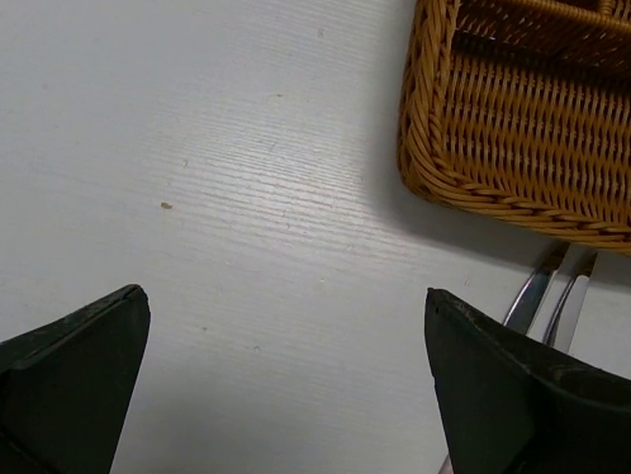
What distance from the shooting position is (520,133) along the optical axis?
33.6cm

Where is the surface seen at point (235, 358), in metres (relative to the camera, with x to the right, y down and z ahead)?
(-0.050, 0.075, 0.305)

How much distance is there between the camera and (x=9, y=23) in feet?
1.006

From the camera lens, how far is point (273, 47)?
32.7 cm

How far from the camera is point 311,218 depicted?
1.049 ft

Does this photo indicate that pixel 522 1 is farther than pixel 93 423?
Yes

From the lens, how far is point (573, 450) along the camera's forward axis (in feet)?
0.219

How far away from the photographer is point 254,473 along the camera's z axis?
300mm

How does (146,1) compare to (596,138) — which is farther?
(596,138)

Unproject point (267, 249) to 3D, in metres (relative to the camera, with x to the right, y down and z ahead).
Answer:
(-0.030, 0.008, 0.314)

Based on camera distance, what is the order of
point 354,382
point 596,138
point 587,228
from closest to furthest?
point 587,228 < point 354,382 < point 596,138

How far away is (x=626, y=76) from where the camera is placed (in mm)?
340

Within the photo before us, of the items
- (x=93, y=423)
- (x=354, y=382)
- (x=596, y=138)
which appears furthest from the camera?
(x=596, y=138)

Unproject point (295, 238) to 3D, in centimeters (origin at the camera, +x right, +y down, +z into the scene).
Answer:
(-1.3, 0.1, 31.7)

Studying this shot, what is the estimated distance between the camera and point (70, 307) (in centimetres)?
29.6

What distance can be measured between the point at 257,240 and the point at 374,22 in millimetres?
168

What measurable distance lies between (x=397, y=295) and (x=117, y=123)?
209mm

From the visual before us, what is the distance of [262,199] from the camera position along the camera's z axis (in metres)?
0.317

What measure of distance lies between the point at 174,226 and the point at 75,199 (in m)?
0.063

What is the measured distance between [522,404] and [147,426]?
0.875 feet

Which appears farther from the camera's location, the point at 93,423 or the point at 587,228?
the point at 587,228

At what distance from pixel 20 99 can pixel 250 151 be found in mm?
146

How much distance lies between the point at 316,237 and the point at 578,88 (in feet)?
0.684
